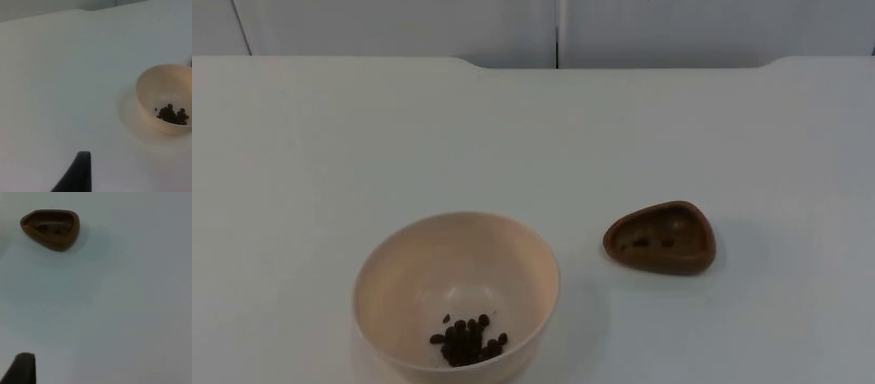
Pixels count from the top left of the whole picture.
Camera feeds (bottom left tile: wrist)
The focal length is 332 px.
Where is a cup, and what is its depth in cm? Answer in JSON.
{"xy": [51, 228], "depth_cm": 51.6}
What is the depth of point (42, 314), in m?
0.439
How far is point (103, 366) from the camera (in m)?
0.392
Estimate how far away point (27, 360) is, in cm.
11.1
